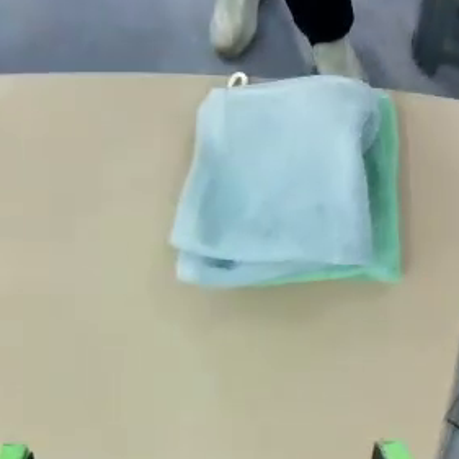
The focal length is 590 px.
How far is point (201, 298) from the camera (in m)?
0.565
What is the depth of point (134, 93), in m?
0.596
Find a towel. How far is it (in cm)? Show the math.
Location: (271, 211)
Opposite edges: (276, 82), (276, 281)
Span in pixels = 281 - 82 = 199 px
Actual span: about 17.7 cm
Distance = focal length * actual span / span in pixels = 590 * 17.7 / 199 = 52.5 cm
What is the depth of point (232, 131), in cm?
50.7
